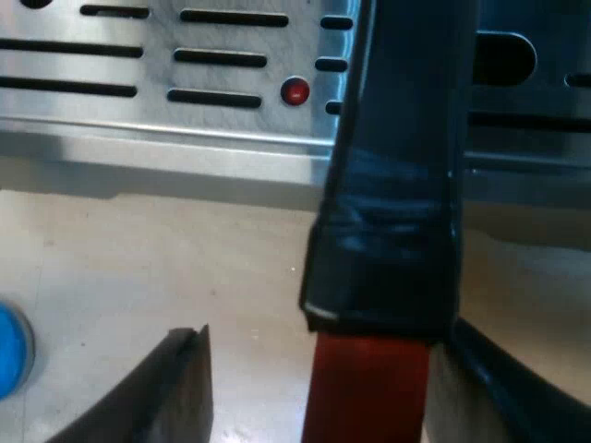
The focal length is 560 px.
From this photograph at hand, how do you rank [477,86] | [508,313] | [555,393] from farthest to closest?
[508,313] → [477,86] → [555,393]

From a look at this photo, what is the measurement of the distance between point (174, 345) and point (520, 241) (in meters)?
0.174

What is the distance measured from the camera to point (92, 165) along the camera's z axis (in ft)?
0.736

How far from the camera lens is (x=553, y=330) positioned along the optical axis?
24.0 centimetres

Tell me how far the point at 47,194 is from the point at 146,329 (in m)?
0.084

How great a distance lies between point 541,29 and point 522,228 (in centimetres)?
7.3

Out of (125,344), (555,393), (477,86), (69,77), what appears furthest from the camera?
(125,344)

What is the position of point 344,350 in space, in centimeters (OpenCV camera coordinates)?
(0.7, 2.0, 9.5)

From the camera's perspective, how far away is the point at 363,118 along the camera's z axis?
0.096 metres

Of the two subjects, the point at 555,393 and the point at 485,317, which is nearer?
the point at 555,393

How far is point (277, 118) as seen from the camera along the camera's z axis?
0.209 meters

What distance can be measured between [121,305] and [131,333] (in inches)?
0.55

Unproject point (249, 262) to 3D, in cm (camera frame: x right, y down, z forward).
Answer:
(-2.5, 1.5, 26.2)

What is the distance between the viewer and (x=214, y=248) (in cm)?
26.5

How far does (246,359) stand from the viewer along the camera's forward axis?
25.7cm

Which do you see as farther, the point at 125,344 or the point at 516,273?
the point at 125,344

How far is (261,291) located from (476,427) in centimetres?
17.6

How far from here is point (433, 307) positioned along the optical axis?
0.091 metres

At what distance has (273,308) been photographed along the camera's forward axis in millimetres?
258

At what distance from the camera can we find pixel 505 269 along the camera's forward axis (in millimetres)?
246

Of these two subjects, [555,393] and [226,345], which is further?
[226,345]

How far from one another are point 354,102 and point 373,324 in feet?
0.124

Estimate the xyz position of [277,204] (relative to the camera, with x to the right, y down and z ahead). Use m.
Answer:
(-0.011, -0.011, 0.232)
